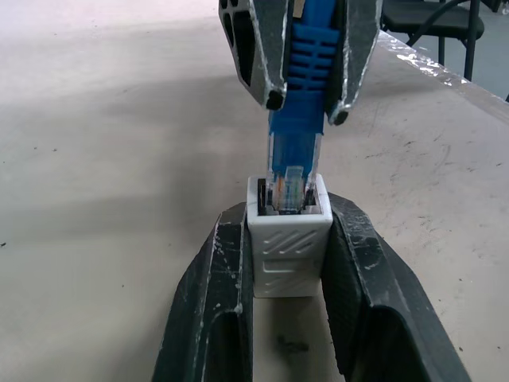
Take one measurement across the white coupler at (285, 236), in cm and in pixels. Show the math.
Actual size: about 1.9 cm
Edge pixels: (251, 237), (329, 235)
Apparent size = sqrt((329 - 251)^2 + (237 - 235)^2) = 78 px
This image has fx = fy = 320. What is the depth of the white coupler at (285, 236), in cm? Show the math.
Depth = focal length * actual size / apparent size = 320 * 1.9 / 78 = 7.8 cm
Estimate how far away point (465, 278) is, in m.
0.099
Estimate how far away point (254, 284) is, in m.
0.087
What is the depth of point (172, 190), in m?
0.128
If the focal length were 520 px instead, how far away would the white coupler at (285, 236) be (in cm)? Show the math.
Depth = focal length * actual size / apparent size = 520 * 1.9 / 78 = 12.7 cm
